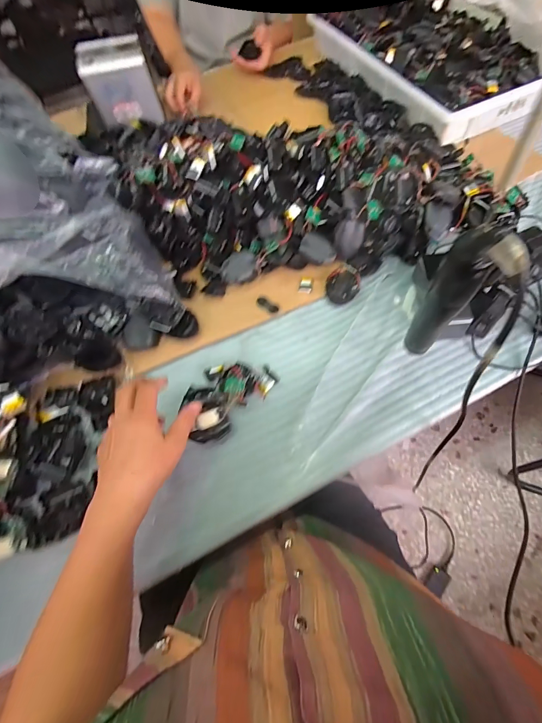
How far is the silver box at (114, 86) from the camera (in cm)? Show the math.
Endpoints: (96, 39), (128, 124)
True span ~ 18.6 cm
Span in the image = sqrt((128 - 96)**2 + (124 - 39)**2) = 91 px
Focal length ~ 350 px
Depth = focal length * true span / span in the image = 350 * 18.6 / 91 = 71.5 cm
